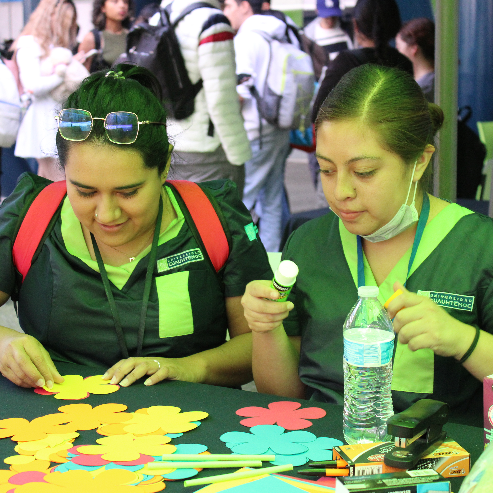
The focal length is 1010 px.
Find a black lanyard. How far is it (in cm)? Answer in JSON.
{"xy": [146, 290], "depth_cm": 172.4}
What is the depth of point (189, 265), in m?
1.77
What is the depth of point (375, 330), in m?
1.47
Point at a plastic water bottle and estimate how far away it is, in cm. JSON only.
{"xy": [368, 370], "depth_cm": 148.4}
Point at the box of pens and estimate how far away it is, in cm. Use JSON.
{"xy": [376, 453], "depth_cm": 124.6}
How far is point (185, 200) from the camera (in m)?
1.82
